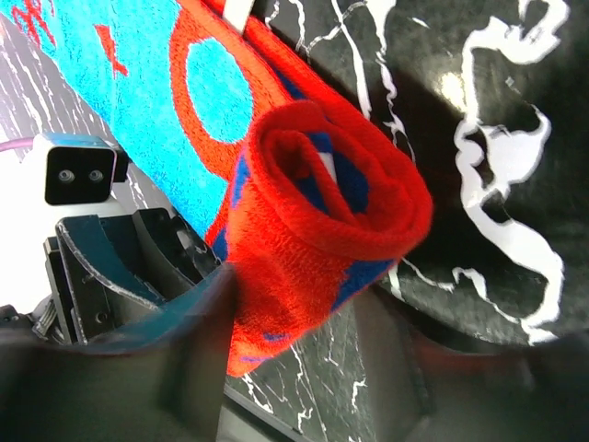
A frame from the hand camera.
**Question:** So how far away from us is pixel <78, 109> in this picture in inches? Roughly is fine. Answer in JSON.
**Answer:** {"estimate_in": 12}

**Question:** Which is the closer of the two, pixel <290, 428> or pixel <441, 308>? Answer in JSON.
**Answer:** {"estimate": "pixel <441, 308>"}

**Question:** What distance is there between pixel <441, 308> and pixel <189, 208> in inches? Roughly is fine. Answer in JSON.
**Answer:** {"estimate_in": 6}

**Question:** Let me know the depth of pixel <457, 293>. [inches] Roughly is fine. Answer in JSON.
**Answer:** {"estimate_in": 5}

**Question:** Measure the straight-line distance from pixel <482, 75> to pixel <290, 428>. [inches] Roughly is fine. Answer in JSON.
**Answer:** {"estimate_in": 11}

